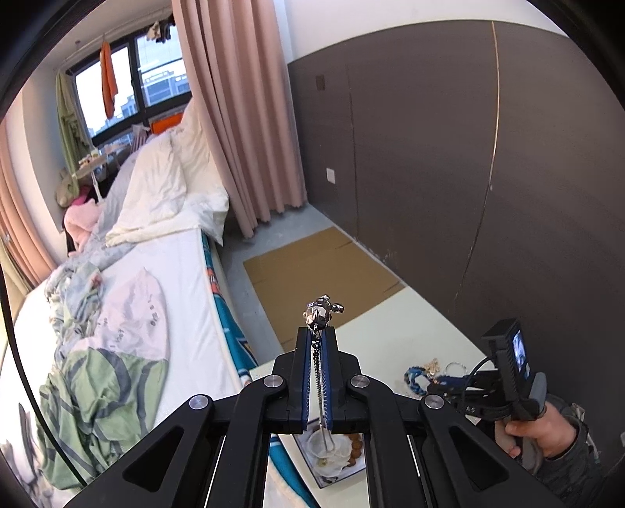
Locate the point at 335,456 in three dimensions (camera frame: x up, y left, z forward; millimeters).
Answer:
(-295, -34, 301)

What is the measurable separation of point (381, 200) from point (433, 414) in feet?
3.858

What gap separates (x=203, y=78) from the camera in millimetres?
942

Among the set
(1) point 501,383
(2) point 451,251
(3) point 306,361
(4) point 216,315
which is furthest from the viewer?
(2) point 451,251

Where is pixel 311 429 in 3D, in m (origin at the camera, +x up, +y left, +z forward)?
(-0.268, 0.004, 0.347)

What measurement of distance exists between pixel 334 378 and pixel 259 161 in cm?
165.8

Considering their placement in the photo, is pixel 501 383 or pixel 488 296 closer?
pixel 501 383

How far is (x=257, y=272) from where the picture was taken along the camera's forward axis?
4.621ft

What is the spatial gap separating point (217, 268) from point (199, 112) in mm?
918

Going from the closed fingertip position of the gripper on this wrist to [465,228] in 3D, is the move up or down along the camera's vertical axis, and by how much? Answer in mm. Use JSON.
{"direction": "up", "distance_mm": 190}

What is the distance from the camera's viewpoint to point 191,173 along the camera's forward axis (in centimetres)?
135.4

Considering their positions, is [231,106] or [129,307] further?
[231,106]

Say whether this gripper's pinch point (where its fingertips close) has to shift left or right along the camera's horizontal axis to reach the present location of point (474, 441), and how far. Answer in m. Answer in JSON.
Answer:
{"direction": "right", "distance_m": 0.047}

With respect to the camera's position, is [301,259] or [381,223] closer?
[381,223]

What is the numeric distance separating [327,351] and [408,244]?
3.533 feet

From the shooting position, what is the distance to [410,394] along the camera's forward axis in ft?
1.284

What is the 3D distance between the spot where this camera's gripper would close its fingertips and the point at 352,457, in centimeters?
33.0

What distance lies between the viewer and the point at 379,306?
22.20 inches

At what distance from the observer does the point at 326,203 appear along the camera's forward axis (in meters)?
1.686

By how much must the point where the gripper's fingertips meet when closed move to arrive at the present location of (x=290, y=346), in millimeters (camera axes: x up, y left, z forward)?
(-291, 101, 877)

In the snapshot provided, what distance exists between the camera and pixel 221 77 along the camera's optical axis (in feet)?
3.304

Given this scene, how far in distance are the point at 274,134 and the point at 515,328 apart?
5.472 ft

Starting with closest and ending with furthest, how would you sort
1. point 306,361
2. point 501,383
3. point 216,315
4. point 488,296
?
point 306,361
point 501,383
point 216,315
point 488,296

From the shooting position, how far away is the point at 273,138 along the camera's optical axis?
1.450m

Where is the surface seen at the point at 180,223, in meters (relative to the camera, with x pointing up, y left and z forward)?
(0.231, 0.638, 1.008)

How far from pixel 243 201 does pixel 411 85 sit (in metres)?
1.220

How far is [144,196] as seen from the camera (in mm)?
1167
